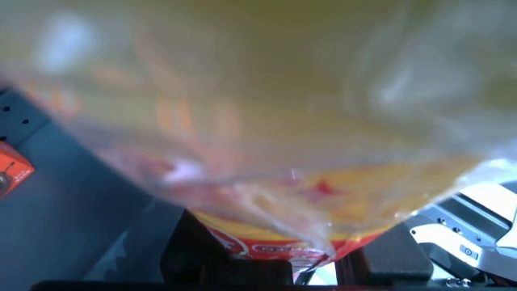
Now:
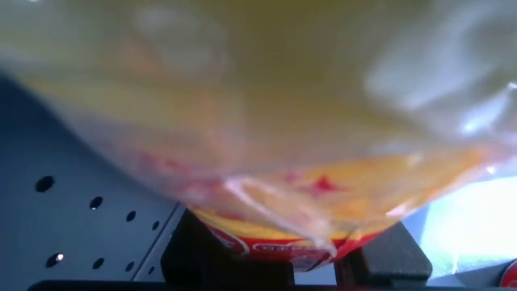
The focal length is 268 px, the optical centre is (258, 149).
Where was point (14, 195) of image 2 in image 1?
out of view
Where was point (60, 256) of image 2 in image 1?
out of view
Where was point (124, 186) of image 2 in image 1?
out of view
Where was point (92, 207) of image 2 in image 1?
out of view
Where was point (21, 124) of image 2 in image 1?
out of view
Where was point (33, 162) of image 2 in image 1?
out of view
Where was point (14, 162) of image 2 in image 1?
out of view
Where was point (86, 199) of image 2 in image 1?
out of view
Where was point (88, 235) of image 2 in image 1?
out of view
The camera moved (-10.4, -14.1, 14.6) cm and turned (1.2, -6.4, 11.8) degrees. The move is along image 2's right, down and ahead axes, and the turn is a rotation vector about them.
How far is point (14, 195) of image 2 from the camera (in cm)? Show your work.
In image 1: out of view, so can't triangulate
Depth by eye ≈ 8.0 cm
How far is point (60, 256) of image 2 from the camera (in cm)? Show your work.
In image 1: out of view, so can't triangulate
Depth by eye ≈ 10.3 cm
